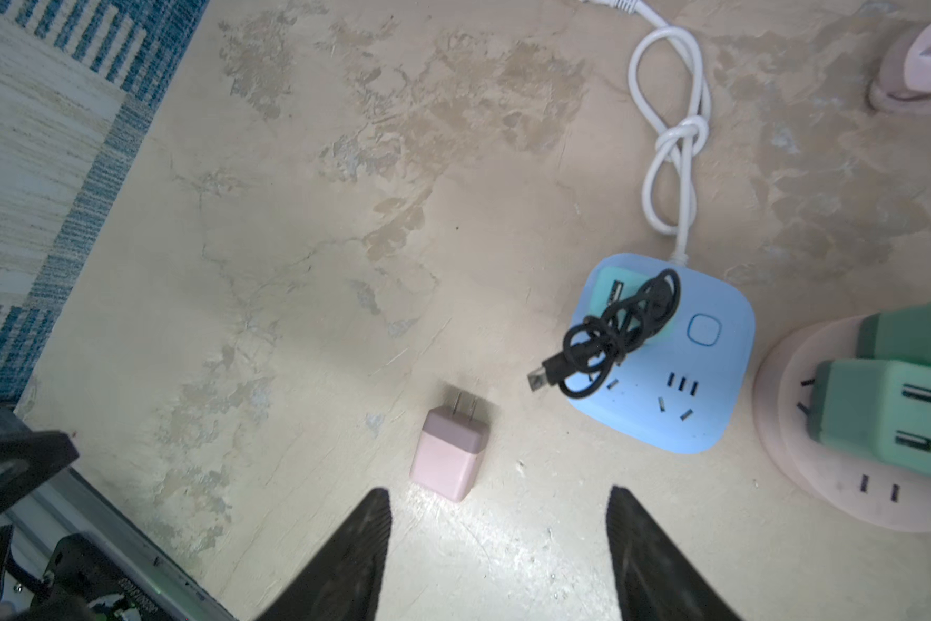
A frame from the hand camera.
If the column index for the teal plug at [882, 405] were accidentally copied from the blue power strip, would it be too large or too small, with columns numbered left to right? Too small.
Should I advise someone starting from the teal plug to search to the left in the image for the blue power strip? Yes.
